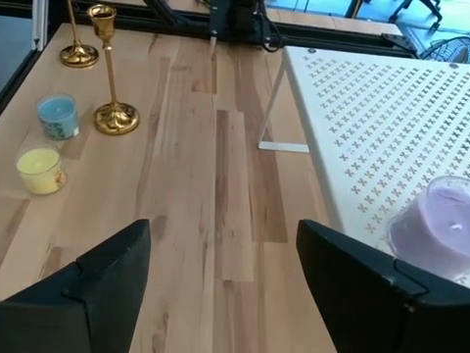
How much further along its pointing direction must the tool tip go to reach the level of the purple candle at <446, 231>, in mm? 58 mm
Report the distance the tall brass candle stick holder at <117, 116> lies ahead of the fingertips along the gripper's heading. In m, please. 0.365 m
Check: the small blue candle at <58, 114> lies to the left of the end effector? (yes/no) yes
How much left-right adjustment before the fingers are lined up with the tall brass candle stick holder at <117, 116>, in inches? left by 5.2 in
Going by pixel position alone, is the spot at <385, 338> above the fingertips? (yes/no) no
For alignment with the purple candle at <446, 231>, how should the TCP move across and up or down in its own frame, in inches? right by 5.0 in, down by 1.4 in
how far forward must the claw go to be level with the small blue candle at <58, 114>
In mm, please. 329 mm
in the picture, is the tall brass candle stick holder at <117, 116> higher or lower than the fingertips higher
